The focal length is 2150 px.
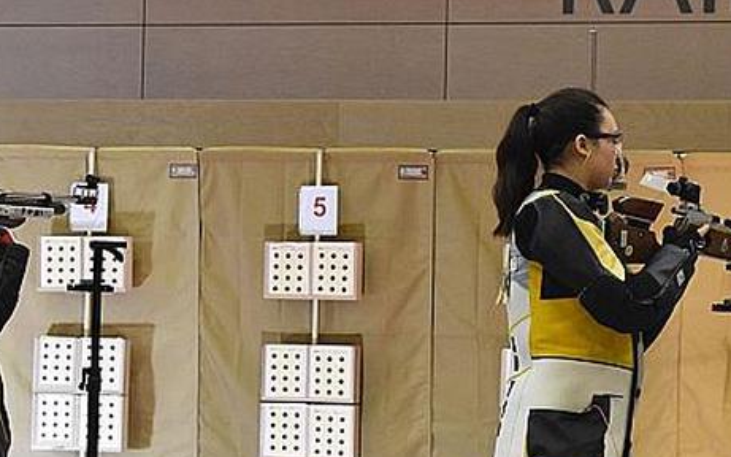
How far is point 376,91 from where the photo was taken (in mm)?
13639

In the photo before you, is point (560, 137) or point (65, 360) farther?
point (65, 360)

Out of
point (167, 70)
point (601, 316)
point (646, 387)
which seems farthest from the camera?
point (167, 70)

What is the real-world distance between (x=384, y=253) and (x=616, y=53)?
2118mm

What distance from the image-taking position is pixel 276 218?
12.5 meters

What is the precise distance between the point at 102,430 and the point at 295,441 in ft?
3.76

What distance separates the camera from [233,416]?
12.5 metres

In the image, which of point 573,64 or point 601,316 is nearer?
point 601,316

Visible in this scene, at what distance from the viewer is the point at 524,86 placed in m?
13.5

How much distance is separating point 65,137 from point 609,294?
883 centimetres

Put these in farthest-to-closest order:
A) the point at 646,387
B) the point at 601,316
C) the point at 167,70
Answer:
the point at 167,70 > the point at 646,387 > the point at 601,316

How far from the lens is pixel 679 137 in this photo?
40.3 feet

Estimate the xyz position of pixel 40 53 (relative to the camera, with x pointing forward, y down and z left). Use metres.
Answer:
(14.25, -1.16, 2.15)

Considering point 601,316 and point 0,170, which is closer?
point 601,316

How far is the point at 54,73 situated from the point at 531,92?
10.5 ft

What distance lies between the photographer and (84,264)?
494 inches

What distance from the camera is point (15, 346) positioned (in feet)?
41.8

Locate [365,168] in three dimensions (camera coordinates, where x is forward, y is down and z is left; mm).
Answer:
(12370, -342, 0)

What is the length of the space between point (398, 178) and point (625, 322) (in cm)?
782

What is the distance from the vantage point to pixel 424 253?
12318 mm

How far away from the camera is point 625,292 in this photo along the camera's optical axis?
14.8 ft

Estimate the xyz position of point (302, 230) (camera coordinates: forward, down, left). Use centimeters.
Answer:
(1239, 1, 37)

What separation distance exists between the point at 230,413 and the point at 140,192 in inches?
55.1
